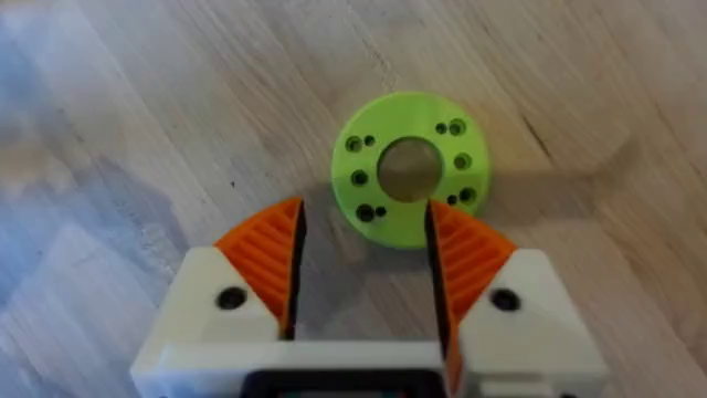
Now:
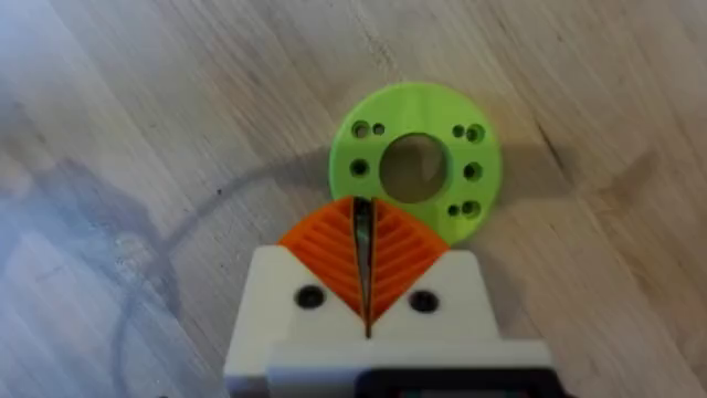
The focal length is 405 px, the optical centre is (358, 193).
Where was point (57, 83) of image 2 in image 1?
[95, 91]
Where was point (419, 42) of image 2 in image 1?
[410, 46]
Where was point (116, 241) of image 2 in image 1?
[142, 230]
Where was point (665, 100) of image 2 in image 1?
[644, 90]
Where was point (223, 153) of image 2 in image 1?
[236, 149]
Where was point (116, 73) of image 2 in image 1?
[145, 81]
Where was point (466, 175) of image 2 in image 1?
[456, 162]
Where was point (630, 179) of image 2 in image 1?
[614, 166]
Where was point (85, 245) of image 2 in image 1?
[115, 234]
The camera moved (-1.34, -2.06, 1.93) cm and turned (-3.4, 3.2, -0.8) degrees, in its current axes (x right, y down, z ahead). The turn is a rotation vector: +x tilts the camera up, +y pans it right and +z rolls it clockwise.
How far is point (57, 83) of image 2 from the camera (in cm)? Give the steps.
Match in image 1: (95, 91)
Lens distortion: small
With the camera's turn undone = (95, 91) rotated by (3.4, -3.2, 0.8) degrees = (58, 56)
Parallax in y = 56 - 83 = -27 px
Pixels from centre = 56 - 193 = -137 px
Depth = (focal length * move down - pixels from centre * move ahead) / parallax = (405 * (-2.06) - (-137) * 1.93) / (-27) = (-834.3 - (-264.41)) / (-27) = -569.89 / (-27) = 21.1 cm
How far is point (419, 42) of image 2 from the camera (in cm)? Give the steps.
Match in image 1: (410, 46)
Lens distortion: small
With the camera's turn undone = (410, 46) rotated by (3.4, -3.2, 0.8) degrees = (390, 20)
Parallax in x = 390 - 419 = -29 px
Pixels from centre = 390 - 358 = 32 px
Depth = (focal length * move right - pixels from centre * move ahead) / parallax = (405 * (-1.34) - 32 * 1.93) / (-29) = (-542.7 - 61.76) / (-29) = -604.46 / (-29) = 20.8 cm
